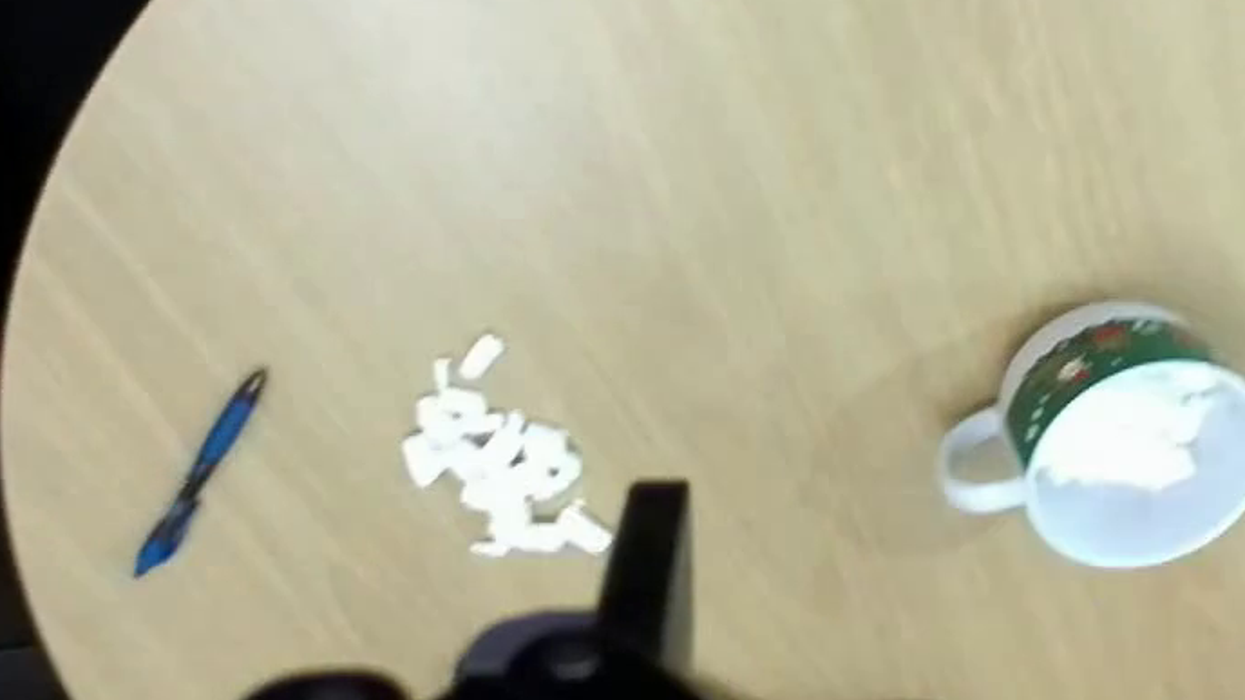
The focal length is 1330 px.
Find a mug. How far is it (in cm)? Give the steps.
Position in the image: (1135, 425)
Edges: (1010, 364), (1214, 537)
Size in pixels = sqrt((1214 - 1010)^2 + (537 - 364)^2) = 267 px
Real size ≈ 13.0 cm
Depth = focal length * real size / size in pixels = 1330 * 13.0 / 267 = 64.8 cm
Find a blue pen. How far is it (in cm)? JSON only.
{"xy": [161, 543], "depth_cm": 66.4}
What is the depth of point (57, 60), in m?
0.818
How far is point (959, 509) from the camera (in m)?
0.735
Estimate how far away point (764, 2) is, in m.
0.580
